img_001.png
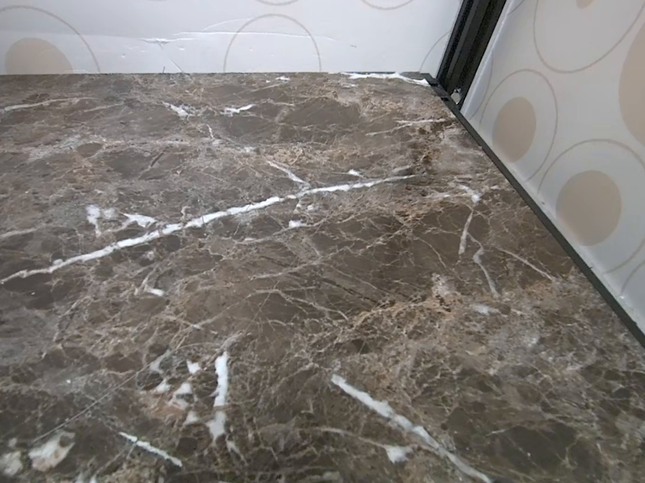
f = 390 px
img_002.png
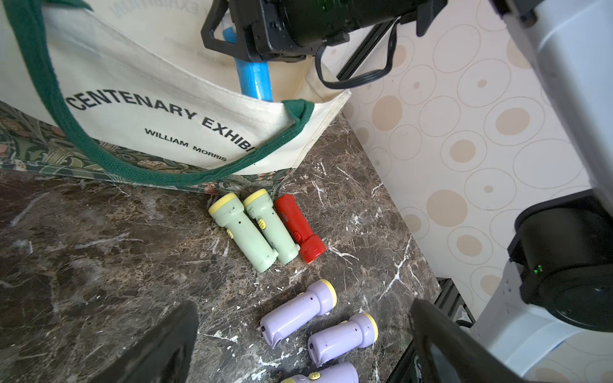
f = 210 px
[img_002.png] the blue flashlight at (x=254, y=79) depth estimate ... 226mm
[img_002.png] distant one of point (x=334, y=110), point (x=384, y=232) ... Point (x=384, y=232)
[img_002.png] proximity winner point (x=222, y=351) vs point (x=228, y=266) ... Point (x=222, y=351)
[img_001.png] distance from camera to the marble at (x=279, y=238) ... 244mm
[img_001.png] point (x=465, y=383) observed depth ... 196mm
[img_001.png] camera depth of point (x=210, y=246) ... 231mm
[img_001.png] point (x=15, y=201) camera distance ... 231mm
